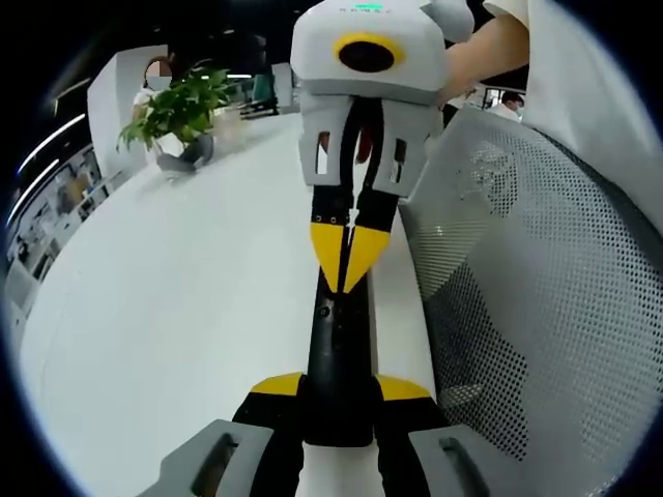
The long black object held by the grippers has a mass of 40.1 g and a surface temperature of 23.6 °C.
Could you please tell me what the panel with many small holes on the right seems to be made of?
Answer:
It seems to be made of perforated metal or plastic mesh.
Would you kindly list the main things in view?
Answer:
Two grippers, a long black object, a white table, a potted plant, a perforated panel, people
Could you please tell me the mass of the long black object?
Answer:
The long black object has a mass of 40.1 g.
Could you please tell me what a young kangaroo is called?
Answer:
A young kangaroo is called a joey.
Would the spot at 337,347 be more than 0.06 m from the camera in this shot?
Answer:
yes
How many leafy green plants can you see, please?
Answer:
One plant
